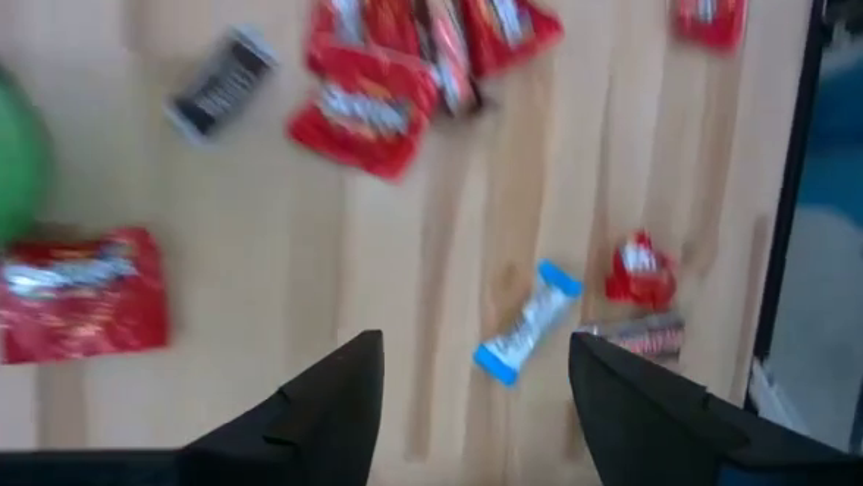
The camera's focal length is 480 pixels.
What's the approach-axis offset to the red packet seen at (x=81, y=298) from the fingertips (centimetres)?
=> Something like 14.0 centimetres.
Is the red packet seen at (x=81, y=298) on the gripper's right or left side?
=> Left.
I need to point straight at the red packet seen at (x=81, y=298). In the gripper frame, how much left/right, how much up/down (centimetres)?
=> Shift 20.5 centimetres to the left and 4.8 centimetres down.
